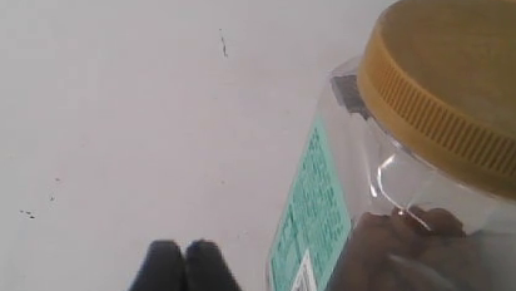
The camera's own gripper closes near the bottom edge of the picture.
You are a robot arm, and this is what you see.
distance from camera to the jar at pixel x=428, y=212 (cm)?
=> 18.0 centimeters
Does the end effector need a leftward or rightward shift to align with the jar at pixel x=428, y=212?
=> right
